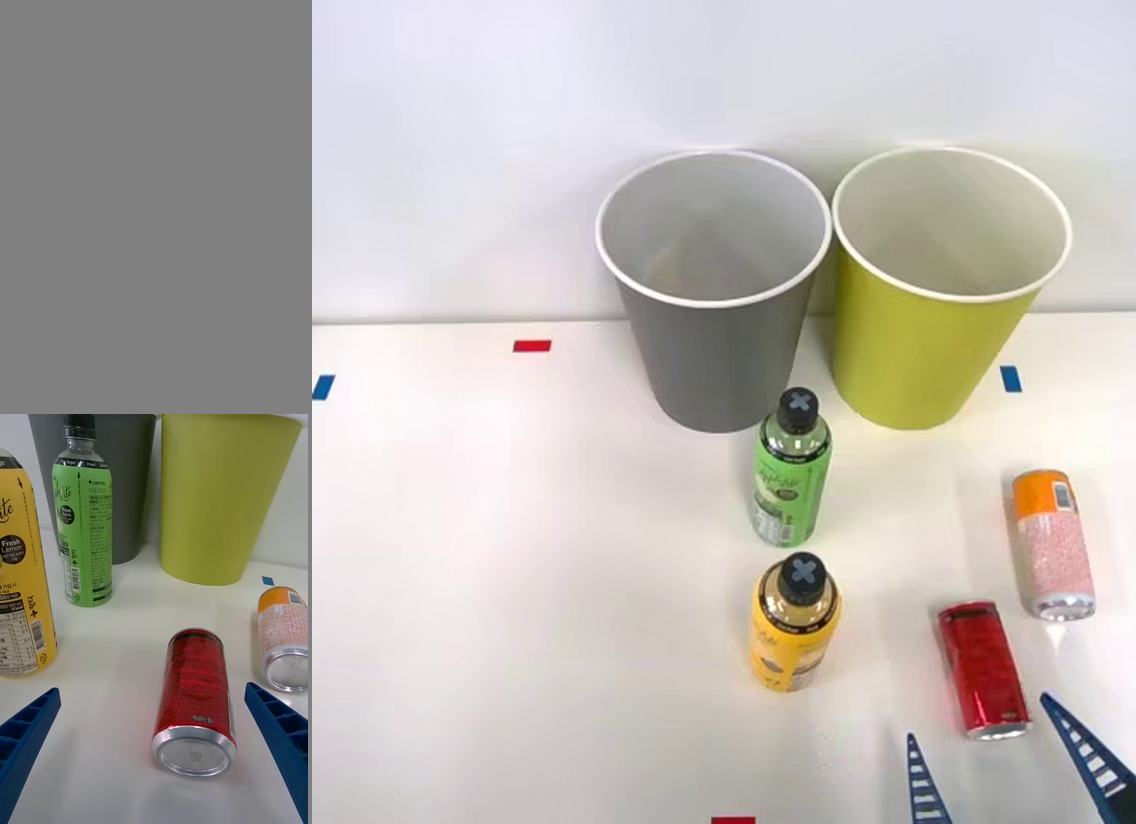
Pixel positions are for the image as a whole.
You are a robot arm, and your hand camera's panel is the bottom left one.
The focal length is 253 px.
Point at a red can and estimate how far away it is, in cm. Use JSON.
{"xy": [195, 695], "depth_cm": 16.2}
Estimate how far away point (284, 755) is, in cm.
10.3
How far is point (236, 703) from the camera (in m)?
0.222
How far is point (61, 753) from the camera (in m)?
0.174
